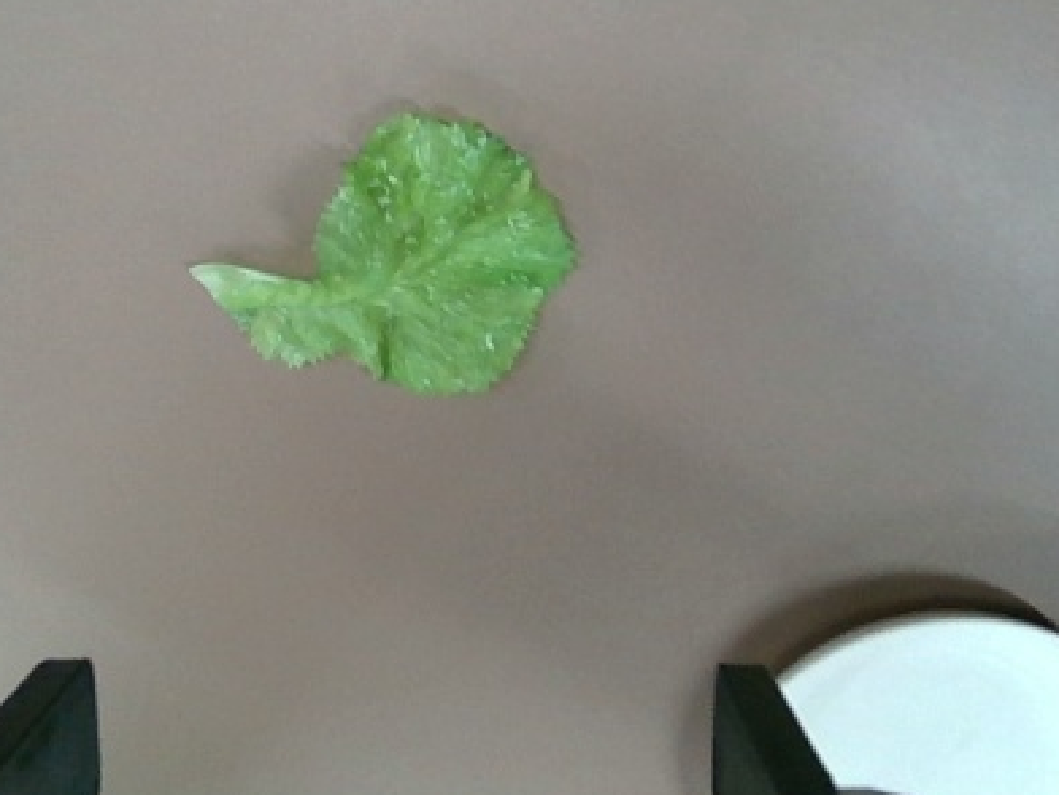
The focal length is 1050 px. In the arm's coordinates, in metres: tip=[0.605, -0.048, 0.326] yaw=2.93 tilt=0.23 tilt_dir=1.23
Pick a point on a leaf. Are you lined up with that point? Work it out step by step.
Leaf: at (447, 247)
Spot straight below the gripper: (466, 242)
Gap right in the image ≈ -0.009 m
Gap up in the image ≈ -0.002 m
Image right, in the arm's axes = (cos(yaw), sin(yaw)) = (cos(2.93), sin(2.93)) = (-0.978, 0.210)
Image up, in the arm's axes = (-sin(yaw), cos(yaw)) = (-0.210, -0.978)
Move = gap right × image right + gap up × image up = -0.009 × (-0.978, 0.210) + (-0.002) × (-0.210, -0.978) = (0.009, 0.000) m
Target = tip + move = (0.605, -0.048) + (0.009, 0.000) = (0.614, -0.048) m
Length of the move = √(0.009² + 0.000²) = 0.009 m
Lined up (within 0.02 m)? 0.009 < 0.02, so yes
